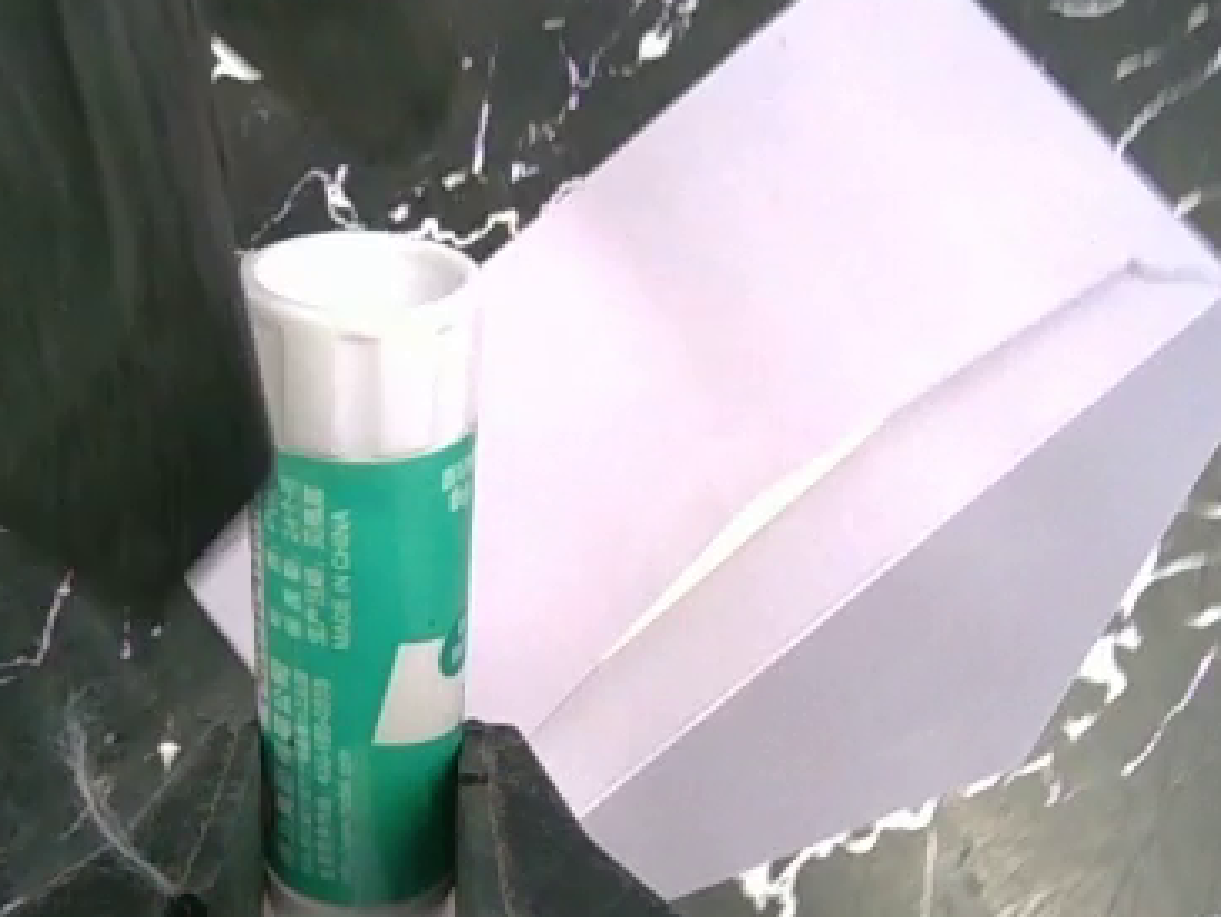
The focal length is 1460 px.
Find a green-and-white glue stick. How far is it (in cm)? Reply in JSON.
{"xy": [362, 312], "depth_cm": 11.0}
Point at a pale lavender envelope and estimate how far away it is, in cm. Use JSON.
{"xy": [878, 349], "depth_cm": 31.9}
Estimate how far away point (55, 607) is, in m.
0.344
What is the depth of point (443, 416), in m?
0.114
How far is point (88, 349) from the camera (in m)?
0.072
